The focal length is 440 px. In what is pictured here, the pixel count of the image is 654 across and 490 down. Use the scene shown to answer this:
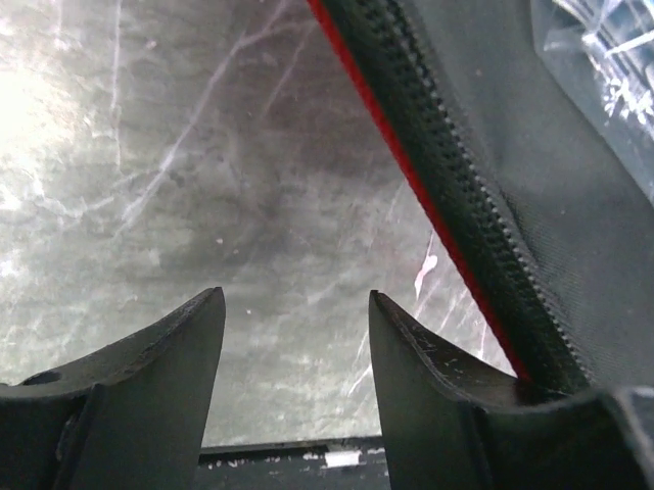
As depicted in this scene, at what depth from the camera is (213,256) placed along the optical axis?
23.2 centimetres

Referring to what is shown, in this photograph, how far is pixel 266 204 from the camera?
24.2cm

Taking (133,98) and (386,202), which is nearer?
(133,98)

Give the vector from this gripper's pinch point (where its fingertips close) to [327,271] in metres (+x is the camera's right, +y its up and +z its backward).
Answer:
(0.011, 0.002, -0.121)

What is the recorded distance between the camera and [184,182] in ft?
0.714

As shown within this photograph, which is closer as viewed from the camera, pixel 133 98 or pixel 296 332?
pixel 133 98

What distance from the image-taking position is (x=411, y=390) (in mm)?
87

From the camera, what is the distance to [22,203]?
0.184 m

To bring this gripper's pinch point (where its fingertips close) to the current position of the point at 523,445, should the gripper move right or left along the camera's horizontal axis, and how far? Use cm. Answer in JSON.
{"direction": "right", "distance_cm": 3.2}

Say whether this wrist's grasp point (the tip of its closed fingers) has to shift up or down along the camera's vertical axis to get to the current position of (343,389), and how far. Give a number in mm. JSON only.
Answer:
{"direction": "down", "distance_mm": 78}

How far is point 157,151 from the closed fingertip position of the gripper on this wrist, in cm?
11.2

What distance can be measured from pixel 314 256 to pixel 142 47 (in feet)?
0.460

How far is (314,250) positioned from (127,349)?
178 millimetres

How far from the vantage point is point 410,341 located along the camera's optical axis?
0.097 m

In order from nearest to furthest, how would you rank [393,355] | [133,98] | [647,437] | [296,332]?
[647,437] < [393,355] < [133,98] < [296,332]

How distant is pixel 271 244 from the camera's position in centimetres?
24.8

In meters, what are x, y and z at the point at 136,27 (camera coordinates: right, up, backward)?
(-0.086, 0.099, -0.196)

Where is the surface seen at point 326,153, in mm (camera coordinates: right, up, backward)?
(-1, 53, -257)

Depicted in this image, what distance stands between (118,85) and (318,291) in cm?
15.3

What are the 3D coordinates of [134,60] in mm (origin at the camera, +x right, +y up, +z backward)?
(-88, 84, -197)

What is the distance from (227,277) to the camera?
23.8 cm

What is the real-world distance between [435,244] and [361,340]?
0.283ft

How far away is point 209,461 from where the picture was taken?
9.80 inches

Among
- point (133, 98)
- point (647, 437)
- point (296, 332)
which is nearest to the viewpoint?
point (647, 437)

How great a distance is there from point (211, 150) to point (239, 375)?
12.6cm

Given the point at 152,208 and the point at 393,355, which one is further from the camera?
the point at 152,208
